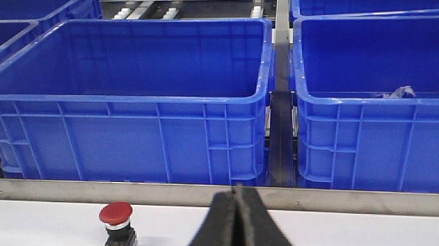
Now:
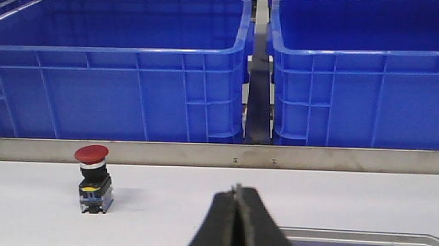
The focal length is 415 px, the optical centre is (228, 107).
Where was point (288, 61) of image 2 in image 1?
[312, 109]
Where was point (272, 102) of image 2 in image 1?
[295, 134]
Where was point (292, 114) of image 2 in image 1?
[316, 158]
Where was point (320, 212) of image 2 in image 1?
out of view
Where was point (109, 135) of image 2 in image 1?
[131, 176]
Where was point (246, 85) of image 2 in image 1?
[268, 110]
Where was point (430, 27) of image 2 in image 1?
out of view
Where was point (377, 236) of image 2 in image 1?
out of view
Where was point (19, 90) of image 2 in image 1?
[43, 135]
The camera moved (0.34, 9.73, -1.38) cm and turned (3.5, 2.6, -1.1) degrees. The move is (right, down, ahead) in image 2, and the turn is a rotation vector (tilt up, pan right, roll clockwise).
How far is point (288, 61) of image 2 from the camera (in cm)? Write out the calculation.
In image 1: (312, 109)
Lens distortion: small
Without the rotation = (312, 109) rotated by (-3.5, -2.6, 1.1) degrees = (292, 136)
Shift in y = 136 - 61 = 75 px
Pixels from centre = 136 - 107 = 29 px
Depth = (focal length * move down - pixels from centre * move ahead) / shift = (415 * 9.73 - 29 * (-1.38)) / 75 = (4037.95 - (-40.02)) / 75 = 4077.97 / 75 = 54.4 cm
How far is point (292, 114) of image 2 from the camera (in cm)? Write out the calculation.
In image 1: (316, 158)
Lens distortion: small
Without the rotation = (316, 158) rotated by (-3.5, -2.6, 1.1) degrees = (296, 185)
Shift in y = 185 - 114 = 71 px
Pixels from centre = 185 - 107 = 78 px
Depth = (focal length * move down - pixels from centre * move ahead) / shift = (415 * 9.73 - 78 * (-1.38)) / 71 = (4037.95 - (-107.64)) / 71 = 4145.59 / 71 = 58.4 cm
